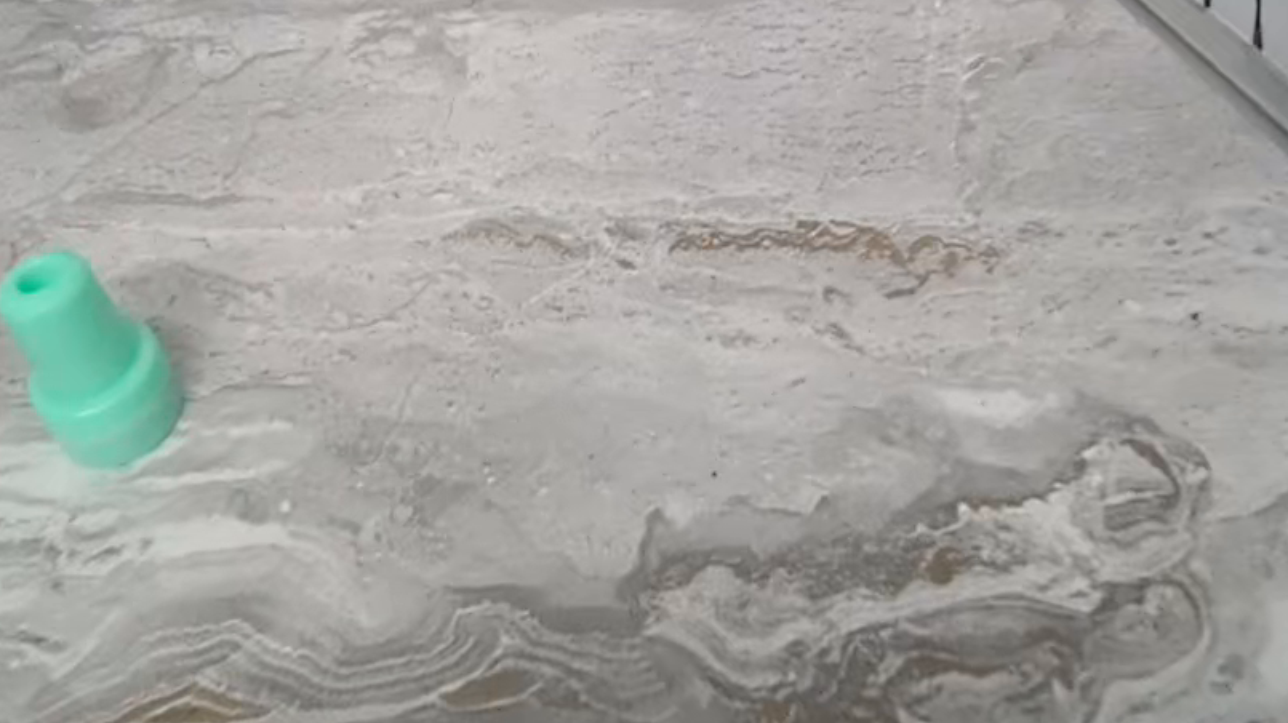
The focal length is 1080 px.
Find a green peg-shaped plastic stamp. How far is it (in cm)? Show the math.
Pixel: (101, 368)
Opposite edges: (37, 256), (138, 457)
Apparent size = √((138 - 37)² + (457 - 256)²) = 225 px
Real size ≈ 4.2 cm
Depth = focal length × real size / apparent size = 1080 × 4.2 / 225 = 20.2 cm
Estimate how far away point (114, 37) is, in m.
0.332
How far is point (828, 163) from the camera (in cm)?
25.9
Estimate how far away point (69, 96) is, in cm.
31.3
